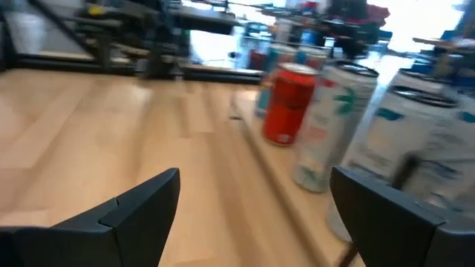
**My fingers vs the red can located at [294, 81]: how far apart, left to right?**
Something like 2.8 inches to the right.

**if the hand moves 4.6 inches straight ahead, does it still fall short of the red can located at [294, 81]
Write 1 for yes and 0 for no.**
1

**What's the tool-frame vertical offset between the gripper's line and the red can located at [294, 81]?**
0.3 inches up relative to the gripper axis.

